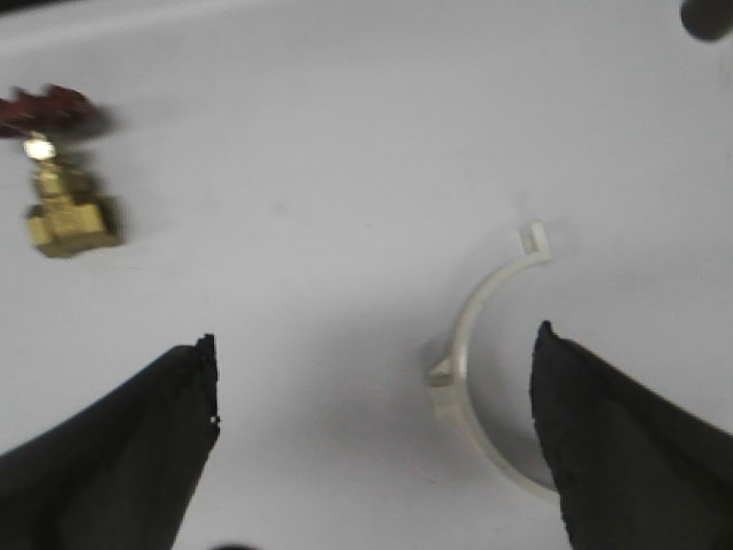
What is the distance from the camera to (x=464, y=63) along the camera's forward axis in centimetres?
31.0

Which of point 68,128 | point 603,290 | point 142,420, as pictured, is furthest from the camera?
point 603,290

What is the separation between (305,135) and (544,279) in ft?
0.487

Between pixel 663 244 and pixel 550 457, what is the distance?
0.767ft

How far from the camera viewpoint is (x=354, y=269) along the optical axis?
0.294 metres

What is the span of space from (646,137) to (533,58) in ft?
0.249

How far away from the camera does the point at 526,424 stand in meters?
0.284

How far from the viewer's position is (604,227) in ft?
0.990

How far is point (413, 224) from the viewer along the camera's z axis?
0.298 metres

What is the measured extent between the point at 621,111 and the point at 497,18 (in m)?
0.086

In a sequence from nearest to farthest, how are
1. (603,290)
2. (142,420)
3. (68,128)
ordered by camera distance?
(142,420)
(68,128)
(603,290)

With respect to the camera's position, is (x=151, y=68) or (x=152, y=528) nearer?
(x=152, y=528)

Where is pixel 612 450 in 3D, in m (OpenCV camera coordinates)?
(0.037, 0.026, 0.086)

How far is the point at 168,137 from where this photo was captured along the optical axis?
29.7cm

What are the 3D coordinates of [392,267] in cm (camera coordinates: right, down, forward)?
(1.4, -0.4, 29.5)

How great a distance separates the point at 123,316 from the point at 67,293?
3.1 centimetres

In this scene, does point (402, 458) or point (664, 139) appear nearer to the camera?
point (402, 458)

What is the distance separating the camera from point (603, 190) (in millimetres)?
304

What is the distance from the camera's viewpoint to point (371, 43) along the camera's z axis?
0.309 m

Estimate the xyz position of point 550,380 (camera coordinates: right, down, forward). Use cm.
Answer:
(3.6, 2.0, 11.0)

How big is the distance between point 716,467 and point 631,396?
0.81 inches

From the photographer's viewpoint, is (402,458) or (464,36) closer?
(402,458)

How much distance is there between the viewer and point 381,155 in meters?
0.302
